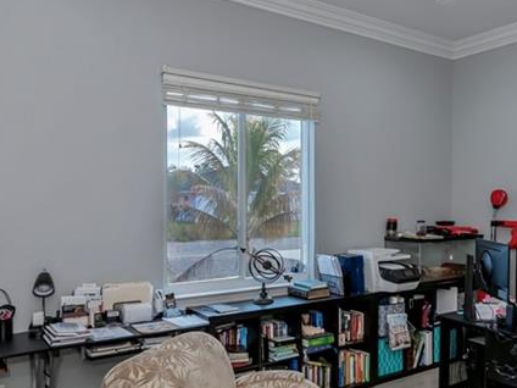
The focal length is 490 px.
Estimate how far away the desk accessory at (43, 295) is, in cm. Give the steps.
Edge pixels: (52, 276), (39, 326)
Actual size ≈ 30.0 cm
Size in the image = √((52 - 39)² + (326 - 276)²) = 52 px
Distance = focal length · actual size / size in the image = 490 · 30.0 / 52 = 282.7 cm
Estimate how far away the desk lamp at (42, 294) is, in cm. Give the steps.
Edge pixels: (53, 278), (40, 326)
Actual size ≈ 29.2 cm
Size in the image = √((53 - 40)² + (326 - 278)²) = 50 px
Distance = focal length · actual size / size in the image = 490 · 29.2 / 50 = 286.2 cm
